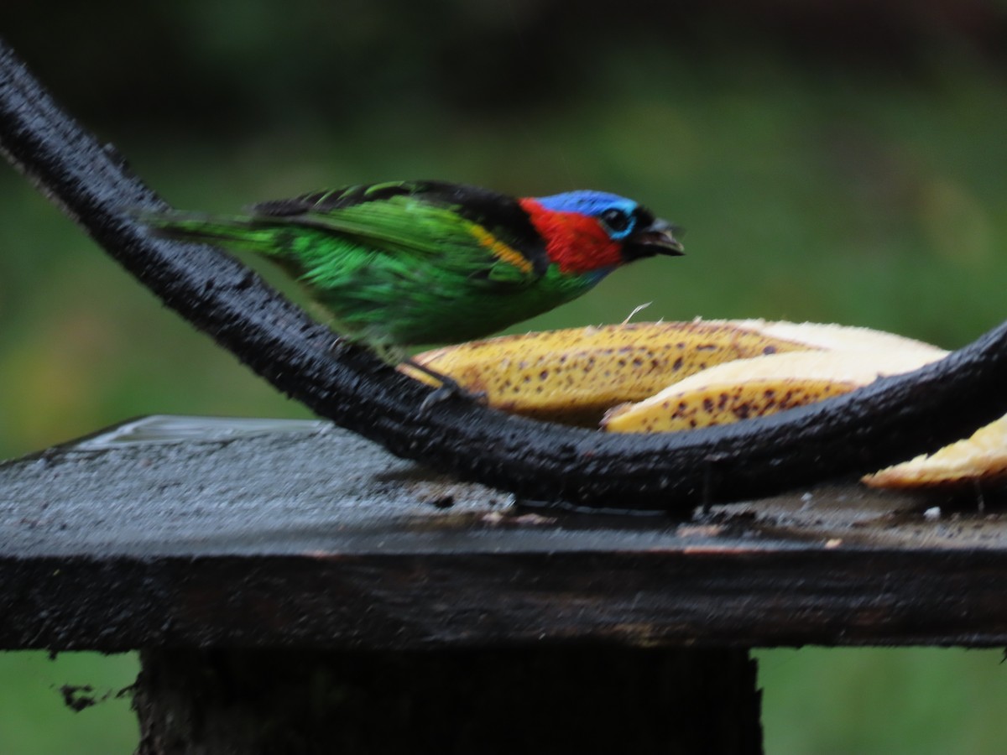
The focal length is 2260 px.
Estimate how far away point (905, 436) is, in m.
0.464
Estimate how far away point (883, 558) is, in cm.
44.7
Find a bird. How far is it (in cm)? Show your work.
Position in the image: (435, 252)
Edge pixels: (145, 221), (680, 252)
Size in pixels = sqrt((680 - 145)**2 + (252 - 221)**2) = 536 px
Physical size ~ 13.0 cm
Depth = focal length * physical size / size in pixels = 2260 * 13.0 / 536 = 54.8 cm
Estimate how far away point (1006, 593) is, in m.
0.446
